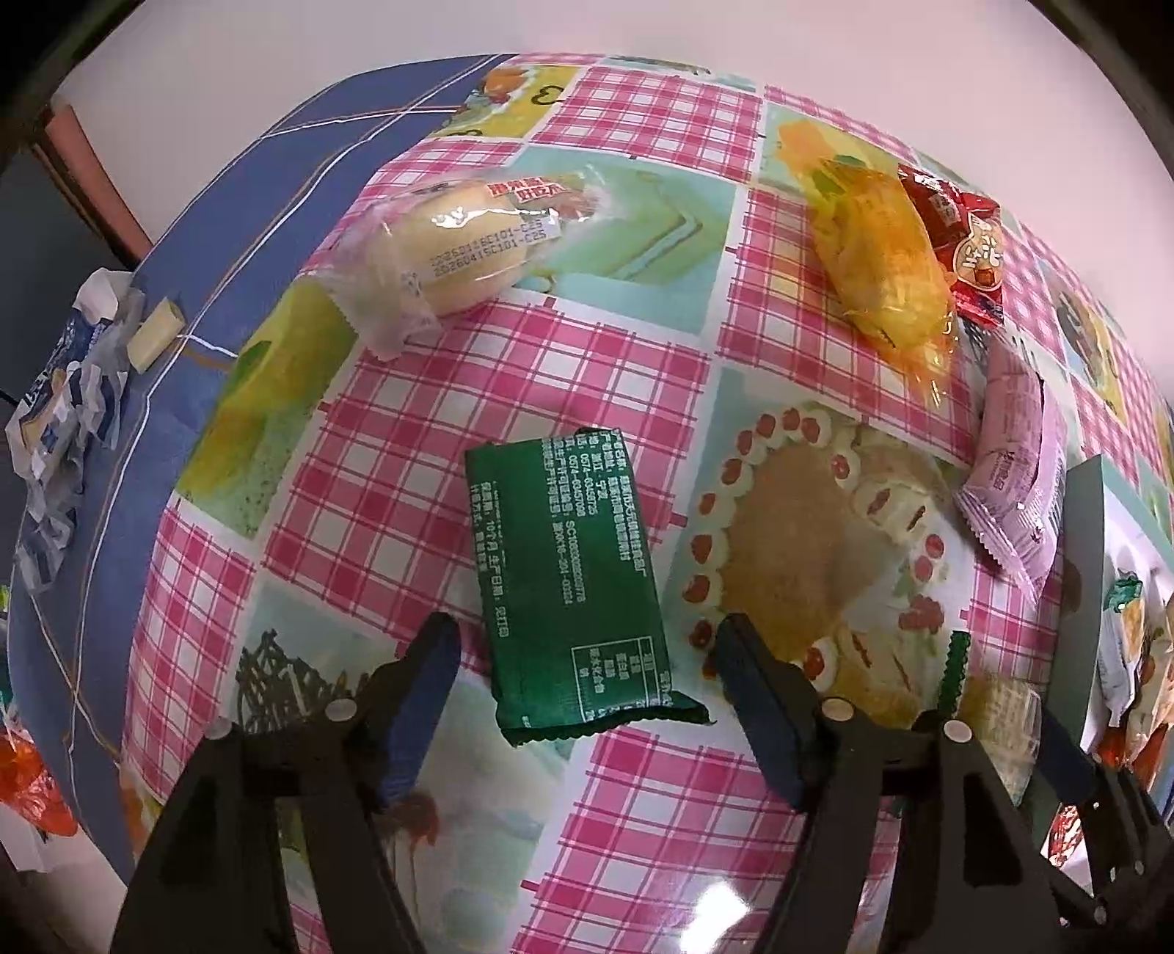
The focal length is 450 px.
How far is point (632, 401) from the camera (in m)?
0.142
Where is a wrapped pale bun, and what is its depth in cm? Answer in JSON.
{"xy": [454, 243], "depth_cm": 11.3}
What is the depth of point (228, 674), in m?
0.114
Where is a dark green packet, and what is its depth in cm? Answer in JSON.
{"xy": [571, 573], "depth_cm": 10.3}
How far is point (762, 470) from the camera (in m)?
0.135
